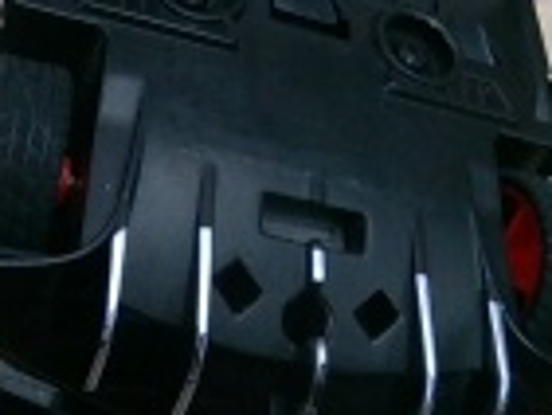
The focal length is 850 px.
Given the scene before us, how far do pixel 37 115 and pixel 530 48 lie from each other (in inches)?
2.23

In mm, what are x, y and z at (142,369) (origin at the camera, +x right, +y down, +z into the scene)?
(-11, 13, 70)

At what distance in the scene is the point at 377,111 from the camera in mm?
87

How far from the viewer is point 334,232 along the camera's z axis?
79 mm

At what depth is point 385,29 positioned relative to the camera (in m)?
0.093

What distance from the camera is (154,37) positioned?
81 mm

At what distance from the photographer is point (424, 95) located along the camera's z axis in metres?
0.090

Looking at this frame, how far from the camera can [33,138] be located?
0.248ft

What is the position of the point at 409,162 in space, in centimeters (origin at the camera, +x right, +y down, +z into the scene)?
(1.2, -0.4, 8.4)

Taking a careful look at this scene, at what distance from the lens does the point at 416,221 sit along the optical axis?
81 mm

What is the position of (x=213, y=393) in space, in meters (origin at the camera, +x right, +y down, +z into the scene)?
(-0.005, 0.016, 0.071)

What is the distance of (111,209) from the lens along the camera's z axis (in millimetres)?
71

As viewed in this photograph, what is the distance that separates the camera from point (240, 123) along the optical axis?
0.260 feet
